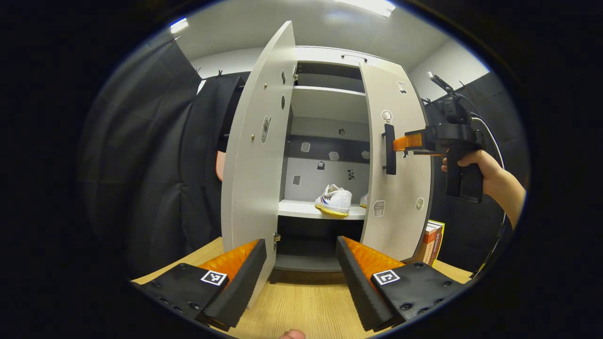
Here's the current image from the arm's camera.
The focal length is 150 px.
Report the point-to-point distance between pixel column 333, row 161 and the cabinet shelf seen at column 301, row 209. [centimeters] Around 32.4 cm, point to point.
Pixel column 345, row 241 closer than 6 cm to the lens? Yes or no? No.
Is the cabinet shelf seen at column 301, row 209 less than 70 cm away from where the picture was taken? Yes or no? Yes.
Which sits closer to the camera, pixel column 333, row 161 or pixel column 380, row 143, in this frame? Closer: pixel column 380, row 143
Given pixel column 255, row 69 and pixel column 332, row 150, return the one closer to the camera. The closer one is pixel column 255, row 69.
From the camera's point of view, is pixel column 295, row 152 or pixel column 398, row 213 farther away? Pixel column 295, row 152 is further.
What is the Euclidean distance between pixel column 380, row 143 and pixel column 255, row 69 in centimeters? Around 32.8 cm.
